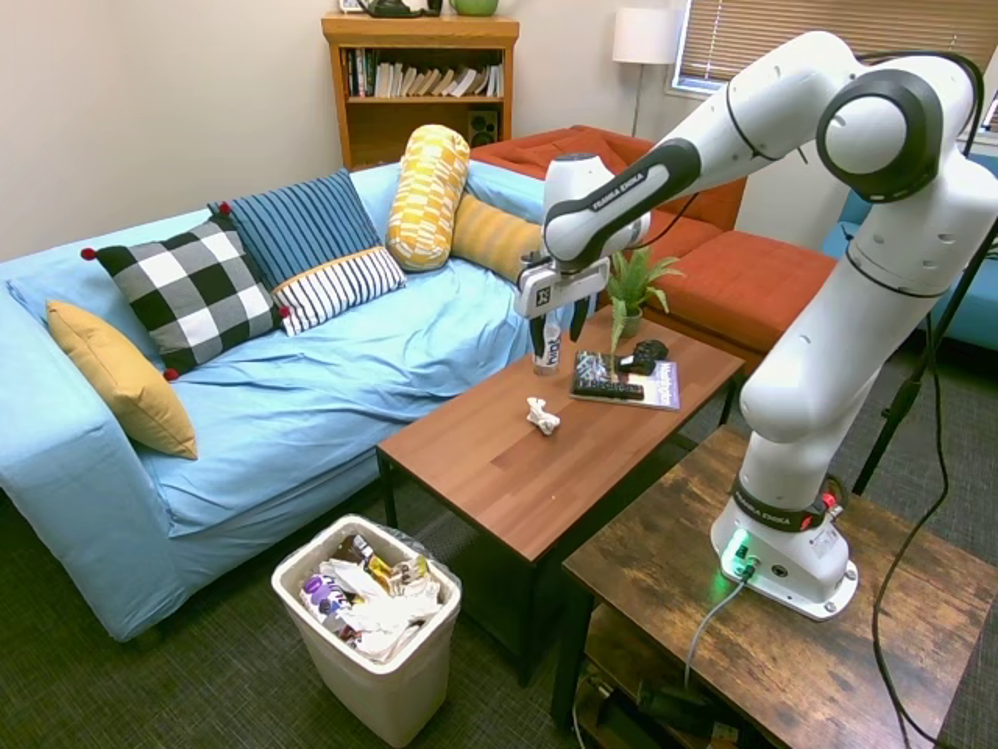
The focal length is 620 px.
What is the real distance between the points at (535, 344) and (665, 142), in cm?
45.3
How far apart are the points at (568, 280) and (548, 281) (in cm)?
5.2
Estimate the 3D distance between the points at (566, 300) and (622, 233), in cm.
20.8
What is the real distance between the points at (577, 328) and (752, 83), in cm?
54.3
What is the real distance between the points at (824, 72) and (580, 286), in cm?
51.2
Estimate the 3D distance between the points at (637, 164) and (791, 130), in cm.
17.5
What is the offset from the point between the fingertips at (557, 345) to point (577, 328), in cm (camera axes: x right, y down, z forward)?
3.8, -3.2, -0.2
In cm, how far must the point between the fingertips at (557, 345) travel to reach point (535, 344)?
5.5
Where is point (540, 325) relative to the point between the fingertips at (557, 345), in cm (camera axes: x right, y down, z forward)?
-3.7, -3.2, -7.7
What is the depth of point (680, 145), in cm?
74.0
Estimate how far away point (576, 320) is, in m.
1.152
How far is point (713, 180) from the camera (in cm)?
76.2
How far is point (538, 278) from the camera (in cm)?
101.3
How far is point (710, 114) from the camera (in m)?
0.731
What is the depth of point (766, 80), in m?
0.674
